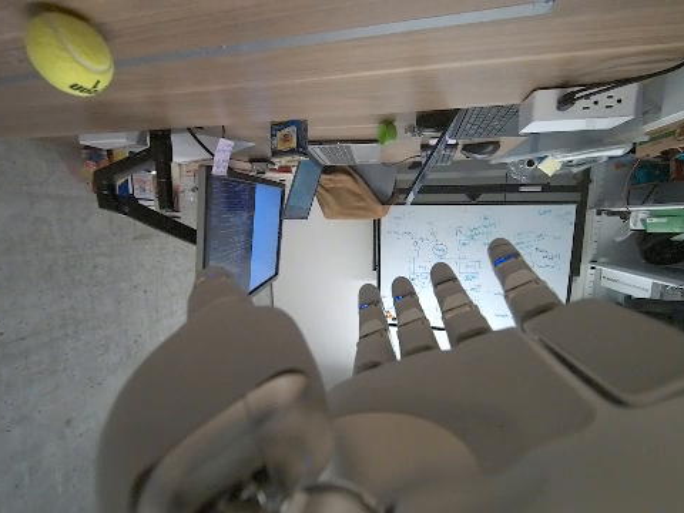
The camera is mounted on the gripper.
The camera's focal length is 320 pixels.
Is distance camera to the point at <649, 133> smaller than 6.9ft? True or false? -> True
Which one is more in the foreground, the point at <441, 178> or the ball located at <70, 52>? -> The ball located at <70, 52>
Is the point at <54, 153> in excess of 6ft from the lens? True or false? -> False
Range to the point at <584, 232>? A rough figure will do. -> 6ft
